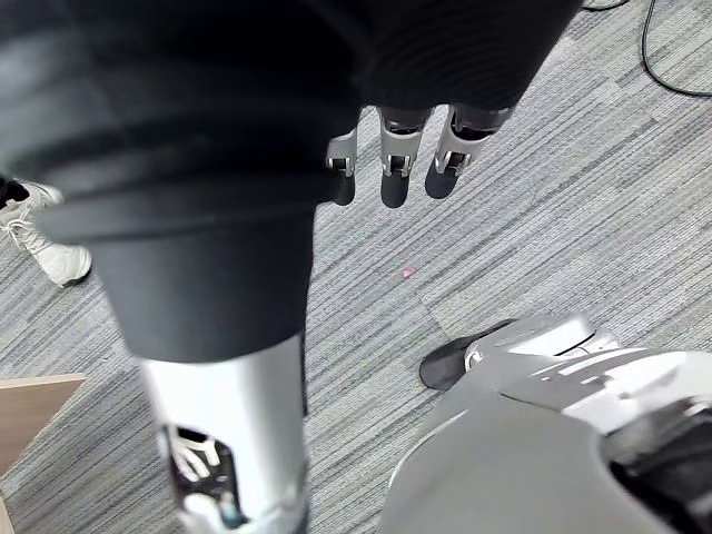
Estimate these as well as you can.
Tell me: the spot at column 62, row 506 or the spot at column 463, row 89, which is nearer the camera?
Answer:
The spot at column 463, row 89
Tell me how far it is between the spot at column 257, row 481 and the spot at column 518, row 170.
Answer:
Approx. 25.9 inches
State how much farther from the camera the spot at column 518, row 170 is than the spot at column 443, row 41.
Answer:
Approx. 20.7 inches
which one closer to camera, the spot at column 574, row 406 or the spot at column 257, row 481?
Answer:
The spot at column 257, row 481
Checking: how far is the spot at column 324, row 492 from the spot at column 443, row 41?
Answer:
Approx. 27.7 inches
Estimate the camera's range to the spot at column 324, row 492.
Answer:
Approx. 24.1 inches
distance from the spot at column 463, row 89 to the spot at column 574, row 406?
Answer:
Approx. 5.8 inches
